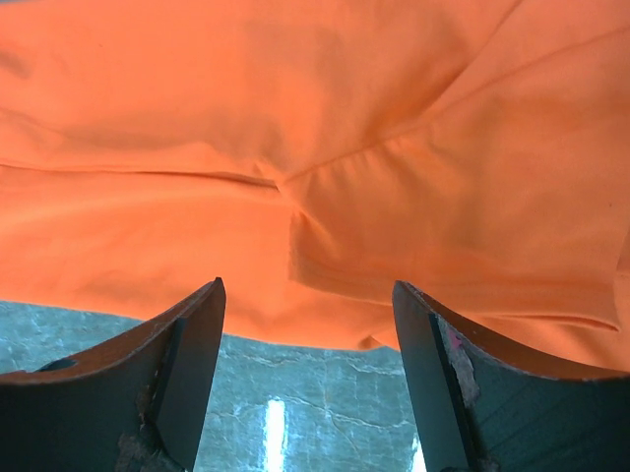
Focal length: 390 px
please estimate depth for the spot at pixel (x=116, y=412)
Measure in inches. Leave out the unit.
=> 2.7
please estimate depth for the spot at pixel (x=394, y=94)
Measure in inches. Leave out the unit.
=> 7.2
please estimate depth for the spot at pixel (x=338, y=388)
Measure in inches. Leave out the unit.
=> 9.8
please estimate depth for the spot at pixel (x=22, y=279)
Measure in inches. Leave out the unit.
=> 11.7
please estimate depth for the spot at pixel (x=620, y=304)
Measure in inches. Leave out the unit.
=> 7.0
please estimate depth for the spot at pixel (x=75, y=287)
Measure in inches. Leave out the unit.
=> 11.1
